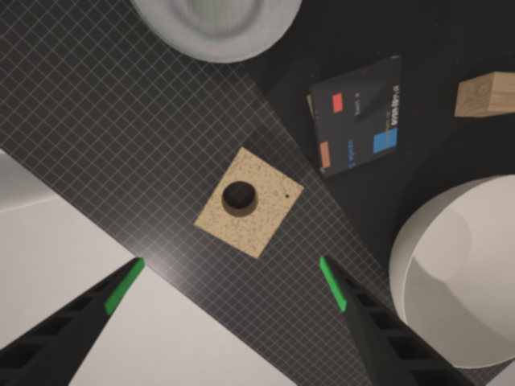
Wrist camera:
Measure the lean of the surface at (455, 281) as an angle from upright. 50°
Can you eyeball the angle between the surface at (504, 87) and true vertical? 90°
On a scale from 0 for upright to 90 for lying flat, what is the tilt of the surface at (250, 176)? 90°
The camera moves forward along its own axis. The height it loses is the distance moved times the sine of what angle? 78°
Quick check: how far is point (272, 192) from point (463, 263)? 31 centimeters
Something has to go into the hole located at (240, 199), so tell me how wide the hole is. 4 centimeters
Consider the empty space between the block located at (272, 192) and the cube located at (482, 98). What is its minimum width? 22 centimeters
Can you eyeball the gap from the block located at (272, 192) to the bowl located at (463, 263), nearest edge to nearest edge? 12 centimeters
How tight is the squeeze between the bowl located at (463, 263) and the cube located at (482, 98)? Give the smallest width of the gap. 7 centimeters
